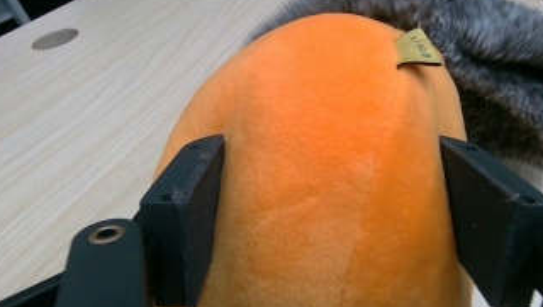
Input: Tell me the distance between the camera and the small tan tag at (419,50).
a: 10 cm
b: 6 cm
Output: a
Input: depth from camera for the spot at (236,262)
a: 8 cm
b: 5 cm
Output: a
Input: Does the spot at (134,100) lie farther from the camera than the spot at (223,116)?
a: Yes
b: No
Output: a
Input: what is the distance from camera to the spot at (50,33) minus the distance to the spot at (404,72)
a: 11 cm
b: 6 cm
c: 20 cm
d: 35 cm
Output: d
